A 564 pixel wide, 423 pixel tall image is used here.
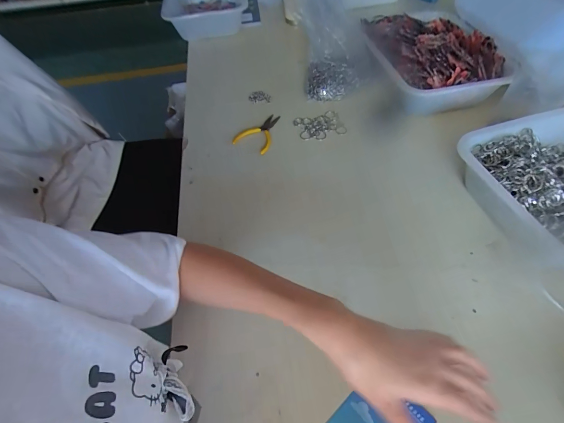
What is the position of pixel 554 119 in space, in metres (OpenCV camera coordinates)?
(0.463, -0.156, 0.492)

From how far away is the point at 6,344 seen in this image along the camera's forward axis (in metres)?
0.174

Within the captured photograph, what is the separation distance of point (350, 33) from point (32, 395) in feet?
2.552

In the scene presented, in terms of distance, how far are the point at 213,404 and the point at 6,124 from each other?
951mm

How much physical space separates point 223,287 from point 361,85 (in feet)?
1.757

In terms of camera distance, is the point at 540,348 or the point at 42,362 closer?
the point at 42,362

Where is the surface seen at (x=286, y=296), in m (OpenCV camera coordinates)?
(0.004, 0.082, 0.280)

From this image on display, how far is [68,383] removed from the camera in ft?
0.655

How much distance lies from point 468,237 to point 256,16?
2.539ft

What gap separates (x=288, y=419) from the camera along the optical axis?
332 mm

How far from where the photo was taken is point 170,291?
30.5 cm

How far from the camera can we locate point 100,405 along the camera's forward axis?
211mm

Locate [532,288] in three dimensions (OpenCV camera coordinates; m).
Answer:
(0.333, 0.102, 0.387)

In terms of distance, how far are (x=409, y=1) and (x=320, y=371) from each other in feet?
3.553

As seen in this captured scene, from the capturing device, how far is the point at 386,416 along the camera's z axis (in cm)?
23.5

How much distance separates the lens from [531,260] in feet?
1.283

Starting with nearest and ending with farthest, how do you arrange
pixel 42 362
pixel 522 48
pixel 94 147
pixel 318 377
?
pixel 42 362
pixel 318 377
pixel 522 48
pixel 94 147

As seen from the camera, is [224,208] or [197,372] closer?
[197,372]

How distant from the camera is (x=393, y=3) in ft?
2.970

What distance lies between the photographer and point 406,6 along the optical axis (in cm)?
92.5

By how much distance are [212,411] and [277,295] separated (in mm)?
176

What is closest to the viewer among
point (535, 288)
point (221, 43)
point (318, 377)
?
point (318, 377)

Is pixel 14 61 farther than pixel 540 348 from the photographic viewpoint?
Yes
